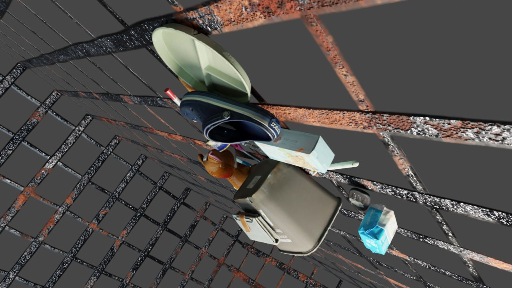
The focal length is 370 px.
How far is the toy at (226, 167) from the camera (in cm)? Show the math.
Opposite edges: (199, 153), (245, 180)
True span ≈ 17.0 cm
Span in the image = √((245 - 199)² + (180 - 153)²) = 53 px
Distance from the camera = focal length · true span / span in the image = 370 · 17.0 / 53 = 118.7 cm
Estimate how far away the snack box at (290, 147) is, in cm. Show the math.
Opposite edges: (255, 142), (331, 163)
True span ≈ 17.6 cm
Span in the image = √((331 - 255)² + (163 - 142)²) = 79 px
Distance from the camera = focal length · true span / span in the image = 370 · 17.6 / 79 = 82.4 cm
